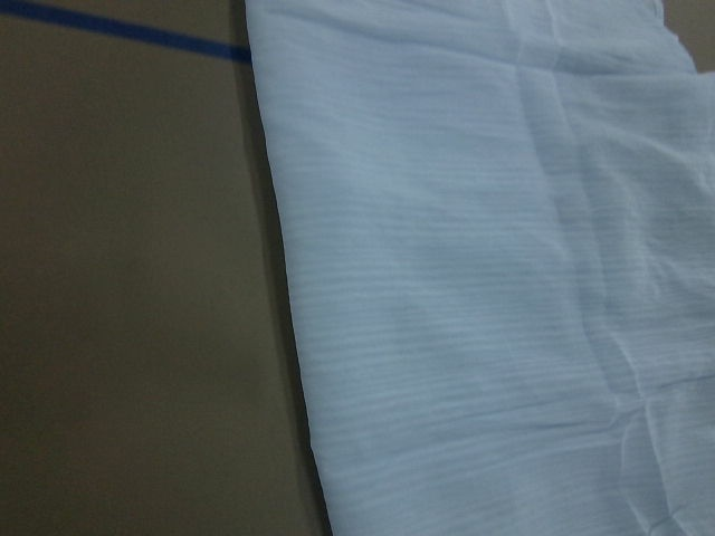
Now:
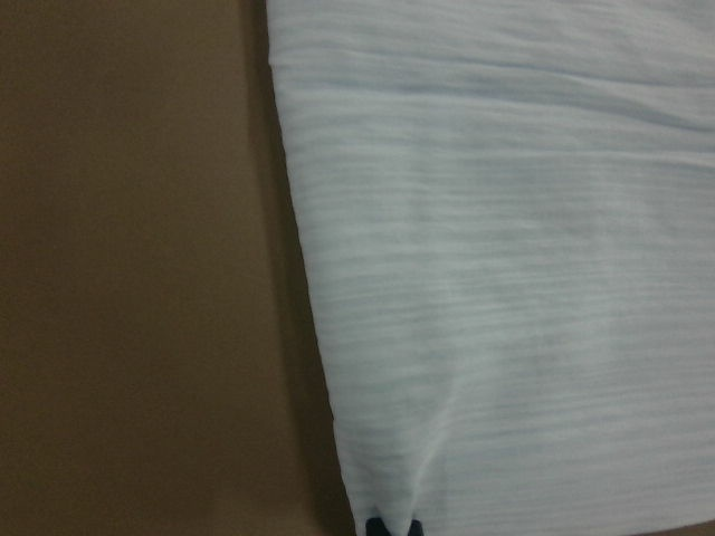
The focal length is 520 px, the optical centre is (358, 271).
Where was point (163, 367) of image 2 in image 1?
out of view
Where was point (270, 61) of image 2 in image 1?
[313, 454]
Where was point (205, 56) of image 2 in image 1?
[272, 454]
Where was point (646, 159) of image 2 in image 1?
[540, 456]
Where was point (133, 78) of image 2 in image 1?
[231, 480]
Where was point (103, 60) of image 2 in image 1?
[213, 473]
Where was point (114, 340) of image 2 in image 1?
out of view
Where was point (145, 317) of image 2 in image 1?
out of view
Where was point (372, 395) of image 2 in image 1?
out of view
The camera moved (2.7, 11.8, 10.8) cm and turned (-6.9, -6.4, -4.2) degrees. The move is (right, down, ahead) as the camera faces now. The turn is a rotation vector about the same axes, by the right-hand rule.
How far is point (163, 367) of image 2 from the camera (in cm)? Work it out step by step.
In image 1: out of view, so can't triangulate
Estimated depth ≈ 14.3 cm
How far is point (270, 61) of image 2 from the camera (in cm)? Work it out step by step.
In image 1: (313, 454)
Lens distortion: small
Corrected for the turn = (313, 454) rotated by (6.9, 6.4, 4.2) degrees = (361, 384)
Parallax in y = 384 − 61 = 323 px
Pixels from centre = 384 − 271 = 113 px
Depth = (focal length × move down − pixels from centre × move ahead) / parallax = (520 × 11.8 − 113 × 10.8) / 323 = (6136 − 1220.4) / 323 = 4915.6 / 323 = 15.2 cm
